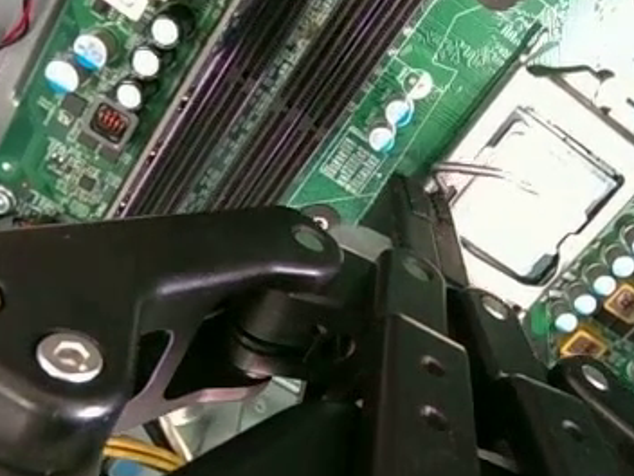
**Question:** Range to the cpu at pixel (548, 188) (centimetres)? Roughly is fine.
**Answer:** Depth: 18 cm.

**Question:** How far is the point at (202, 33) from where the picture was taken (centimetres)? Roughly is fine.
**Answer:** Looks like 17 cm.

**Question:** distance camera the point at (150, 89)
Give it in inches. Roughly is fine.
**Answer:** The camera is 7 in from the point at (150, 89).

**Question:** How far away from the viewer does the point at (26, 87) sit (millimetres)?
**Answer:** Maybe 186 mm.

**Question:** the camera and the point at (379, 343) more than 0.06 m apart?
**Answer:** yes

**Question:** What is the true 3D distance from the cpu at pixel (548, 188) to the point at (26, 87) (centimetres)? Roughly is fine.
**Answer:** approx 14 cm

